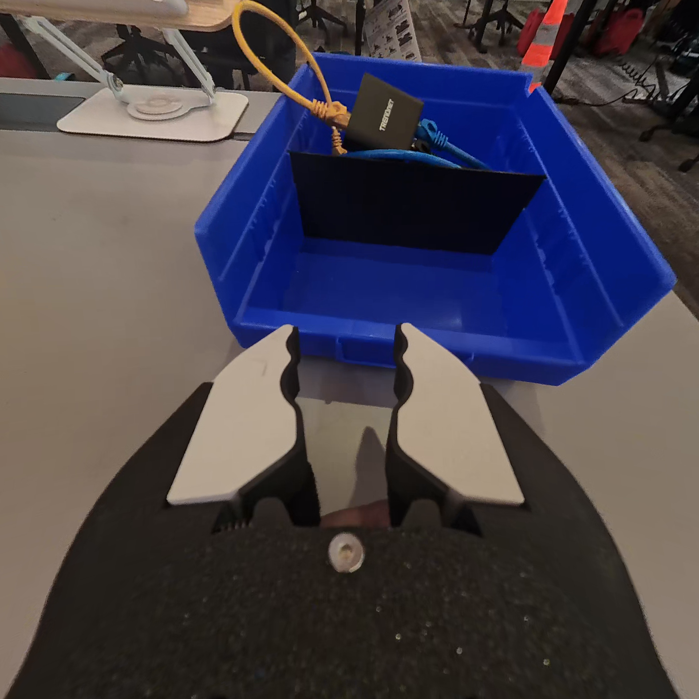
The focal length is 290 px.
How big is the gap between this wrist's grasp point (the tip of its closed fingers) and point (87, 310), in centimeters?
22.4

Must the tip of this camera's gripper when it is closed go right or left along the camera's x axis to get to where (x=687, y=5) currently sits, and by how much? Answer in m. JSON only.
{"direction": "right", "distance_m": 3.496}

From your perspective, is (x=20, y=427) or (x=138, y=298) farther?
(x=138, y=298)

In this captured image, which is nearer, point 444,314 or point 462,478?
point 462,478

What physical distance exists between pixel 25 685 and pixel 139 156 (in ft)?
1.569

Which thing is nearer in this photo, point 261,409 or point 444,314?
point 261,409

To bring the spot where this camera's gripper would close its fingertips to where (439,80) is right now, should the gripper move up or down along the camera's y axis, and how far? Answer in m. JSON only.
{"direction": "up", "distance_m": 0.248}

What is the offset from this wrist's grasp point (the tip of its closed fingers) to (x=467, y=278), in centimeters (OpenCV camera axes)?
(10.8, -5.5, 12.4)

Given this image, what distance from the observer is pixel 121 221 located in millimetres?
292

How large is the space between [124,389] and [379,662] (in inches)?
8.76

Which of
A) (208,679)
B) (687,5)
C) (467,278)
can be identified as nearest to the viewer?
(208,679)

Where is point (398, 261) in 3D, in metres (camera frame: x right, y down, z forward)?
(0.046, -0.082, 0.275)

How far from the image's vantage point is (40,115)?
0.406 metres

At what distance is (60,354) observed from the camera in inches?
8.24

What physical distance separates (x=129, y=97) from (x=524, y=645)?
0.667 meters

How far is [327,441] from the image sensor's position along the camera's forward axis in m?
0.185

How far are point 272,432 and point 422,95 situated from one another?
1.188 feet

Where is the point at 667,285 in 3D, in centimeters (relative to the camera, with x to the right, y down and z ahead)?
(13.6, -2.7, 12.6)

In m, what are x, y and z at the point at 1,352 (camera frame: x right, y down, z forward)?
(-0.246, 0.002, 0.207)

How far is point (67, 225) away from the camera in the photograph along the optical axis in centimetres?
28.5

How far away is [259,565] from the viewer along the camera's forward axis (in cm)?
4.7

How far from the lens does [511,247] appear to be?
0.250 meters

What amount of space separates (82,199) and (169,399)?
27.5 centimetres

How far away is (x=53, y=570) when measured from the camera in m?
0.144

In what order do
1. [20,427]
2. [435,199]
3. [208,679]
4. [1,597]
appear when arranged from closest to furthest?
1. [208,679]
2. [1,597]
3. [20,427]
4. [435,199]

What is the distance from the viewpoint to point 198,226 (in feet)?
0.442
